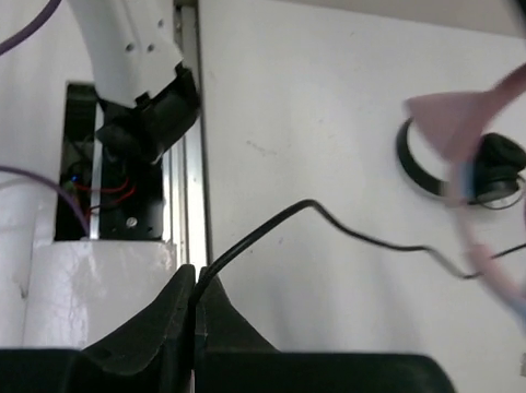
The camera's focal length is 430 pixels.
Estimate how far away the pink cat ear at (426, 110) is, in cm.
27.9
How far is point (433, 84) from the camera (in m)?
0.658
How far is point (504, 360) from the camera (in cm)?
51.3
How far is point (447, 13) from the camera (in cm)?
69.3
